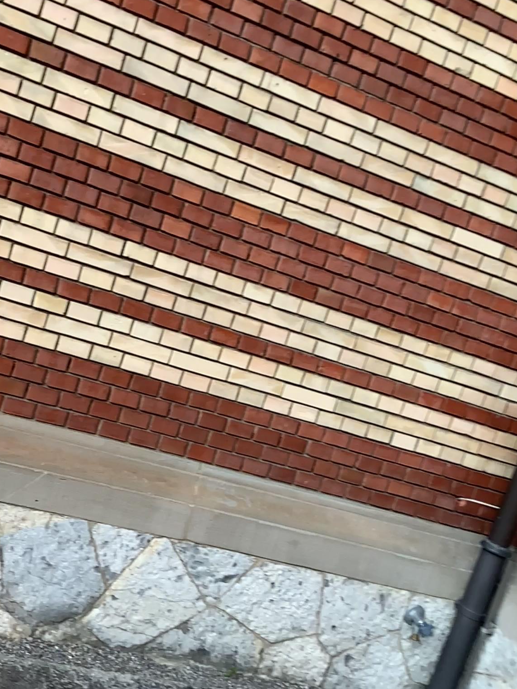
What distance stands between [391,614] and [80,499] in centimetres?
152

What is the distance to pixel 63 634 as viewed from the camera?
2831mm

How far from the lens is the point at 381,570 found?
320 centimetres

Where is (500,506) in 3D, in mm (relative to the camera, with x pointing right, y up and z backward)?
(1087, -727, -3230)

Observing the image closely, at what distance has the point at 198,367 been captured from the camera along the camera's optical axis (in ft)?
9.57

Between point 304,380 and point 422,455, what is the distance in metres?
0.68

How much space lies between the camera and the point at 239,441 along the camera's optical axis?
302cm

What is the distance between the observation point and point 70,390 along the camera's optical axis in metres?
2.80

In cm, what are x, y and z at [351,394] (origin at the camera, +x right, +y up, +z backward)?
(40, -22, -311)

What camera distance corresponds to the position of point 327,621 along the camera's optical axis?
317cm

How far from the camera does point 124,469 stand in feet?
9.37

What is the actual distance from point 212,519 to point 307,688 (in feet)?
2.91

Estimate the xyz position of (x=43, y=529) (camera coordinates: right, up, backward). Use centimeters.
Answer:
(-84, -72, -275)

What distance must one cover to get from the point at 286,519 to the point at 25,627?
113 centimetres

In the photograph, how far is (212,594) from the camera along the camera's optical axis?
2.99m

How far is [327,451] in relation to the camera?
3.14 metres
